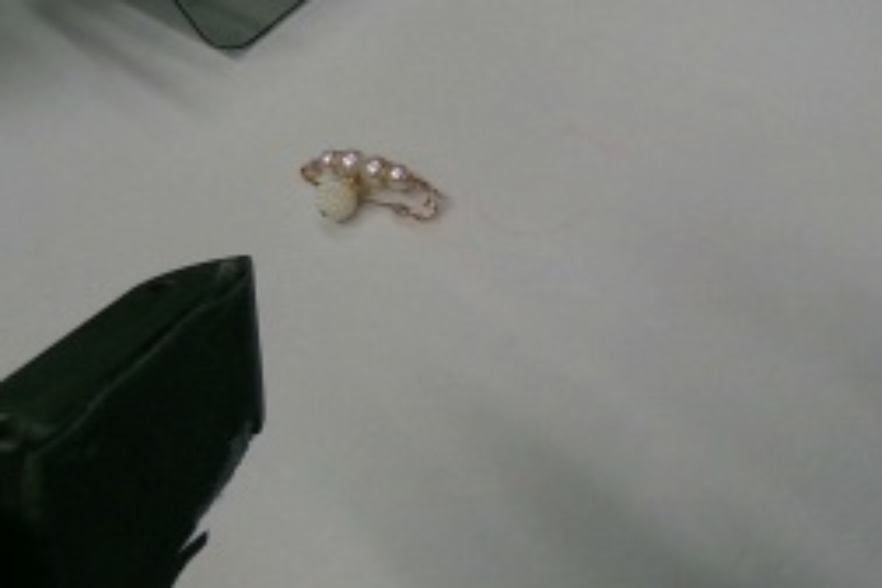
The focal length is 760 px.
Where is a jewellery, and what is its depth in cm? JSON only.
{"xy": [351, 180], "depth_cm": 22.9}
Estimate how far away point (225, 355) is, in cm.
8.1
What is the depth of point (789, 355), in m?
0.16
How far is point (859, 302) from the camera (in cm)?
16.7
